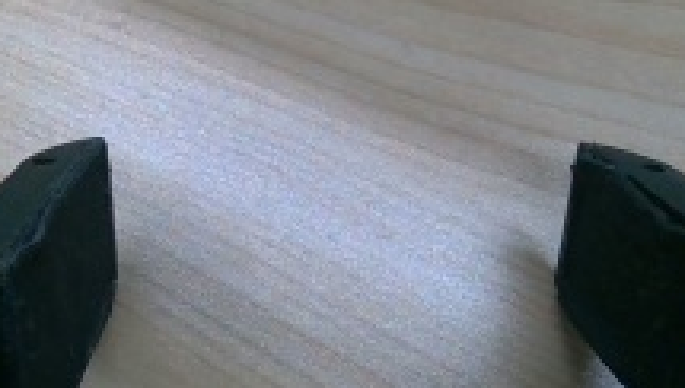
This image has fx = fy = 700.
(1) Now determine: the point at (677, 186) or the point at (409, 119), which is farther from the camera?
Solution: point at (409, 119)
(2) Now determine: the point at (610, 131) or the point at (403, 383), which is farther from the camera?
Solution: point at (610, 131)
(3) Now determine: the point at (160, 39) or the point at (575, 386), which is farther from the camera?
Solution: point at (160, 39)
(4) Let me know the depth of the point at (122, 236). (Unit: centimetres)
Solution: 10.7
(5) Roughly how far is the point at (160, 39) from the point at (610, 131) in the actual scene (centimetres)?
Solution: 8.1
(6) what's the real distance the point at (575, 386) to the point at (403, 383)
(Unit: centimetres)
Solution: 2.5
